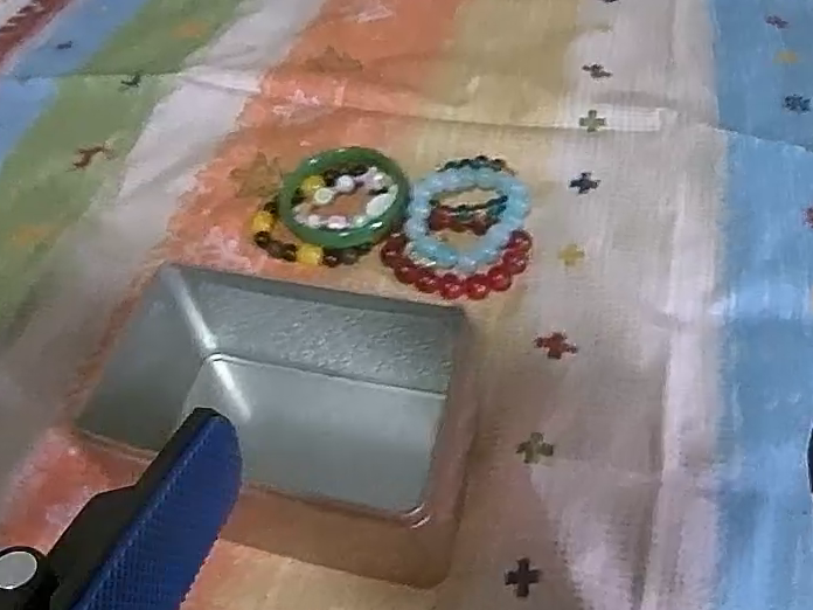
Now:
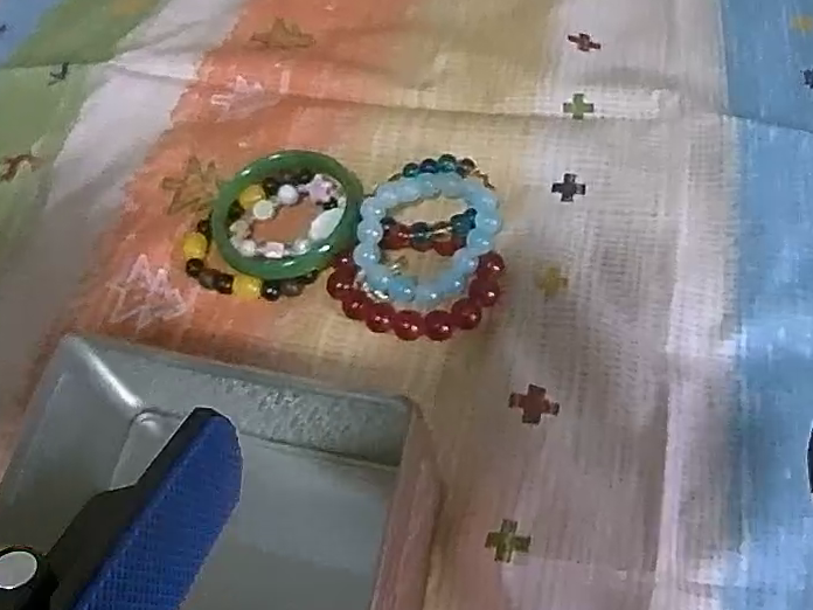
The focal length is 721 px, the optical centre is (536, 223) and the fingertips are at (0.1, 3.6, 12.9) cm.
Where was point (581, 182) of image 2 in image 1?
[595, 179]
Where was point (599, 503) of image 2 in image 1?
[613, 422]
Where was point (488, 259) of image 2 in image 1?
[517, 235]
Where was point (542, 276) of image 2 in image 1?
[563, 250]
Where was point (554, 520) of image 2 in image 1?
[574, 434]
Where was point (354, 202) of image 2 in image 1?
[404, 189]
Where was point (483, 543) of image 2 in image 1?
[514, 450]
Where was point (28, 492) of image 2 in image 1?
[112, 404]
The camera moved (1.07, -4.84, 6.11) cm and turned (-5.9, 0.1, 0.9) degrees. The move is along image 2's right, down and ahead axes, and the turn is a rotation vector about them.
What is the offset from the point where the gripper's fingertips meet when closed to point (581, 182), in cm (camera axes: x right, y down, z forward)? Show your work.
Match in image 1: (595, 179)
Lens distortion: small
With the camera's turn undone = (595, 179) rotated by (5.9, -0.1, -0.9) degrees = (593, 103)
Parallax in y = 103 − 182 = -79 px
Pixels from centre = 103 − 223 = -120 px
Depth = (focal length × move down − pixels from centre × move ahead) / parallax = (721 × (-4.84) − (-120) × 6.11) / (-79) = (-3489.64 − (-733.2)) / (-79) = -2756.44 / (-79) = 34.9 cm
Right of the camera = (x − centre x) × depth / focal length = (581 − 536) × 34.9 / 721 = 2.2 cm
Down from the camera = (y − centre y) × depth / focal length = (182 − 223) × 34.9 / 721 = -2.0 cm
From the fingertips = (right, down, depth) − fingertips = (2.2, -2.0, 34.9) − (0.1, 3.6, 12.9) = (2.1, -5.6, 22.0) cm
Between the fingers? no
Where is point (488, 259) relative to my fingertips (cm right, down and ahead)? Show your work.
Match in image 1: (517, 235)
Lens distortion: small
With the camera's turn undone = (517, 235) rotated by (5.9, -0.1, -0.9) degrees = (515, 161)
Parallax in y = 161 − 259 = -98 px
Pixels from centre = 161 − 223 = -62 px
Depth = (focal length × move down − pixels from centre × move ahead) / parallax = (721 × (-4.84) − (-62) × 6.11) / (-98) = (-3489.64 − (-378.82)) / (-98) = -3110.82 / (-98) = 31.7 cm
Right of the camera = (x − centre x) × depth / focal length = (488 − 536) × 31.7 / 721 = -2.1 cm
Down from the camera = (y − centre y) × depth / focal length = (259 − 223) × 31.7 / 721 = 1.6 cm
From the fingertips = (right, down, depth) − fingertips = (-2.1, 1.6, 31.7) − (0.1, 3.6, 12.9) = (-2.2, -2.0, 18.8) cm
Between the fingers? no
